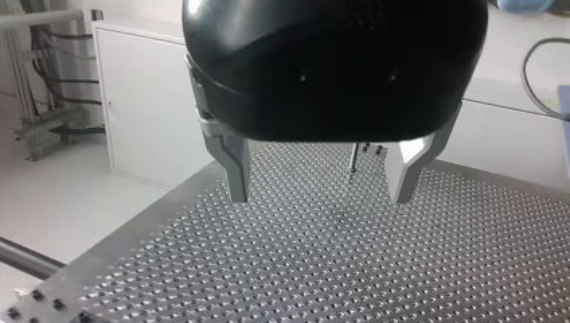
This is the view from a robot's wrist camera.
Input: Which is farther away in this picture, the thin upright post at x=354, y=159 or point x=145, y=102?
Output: Point x=145, y=102 is the farther one.
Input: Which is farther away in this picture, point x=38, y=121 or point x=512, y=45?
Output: Point x=38, y=121 is the farther one.
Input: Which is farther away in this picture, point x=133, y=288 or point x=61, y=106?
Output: Point x=61, y=106 is the farther one.
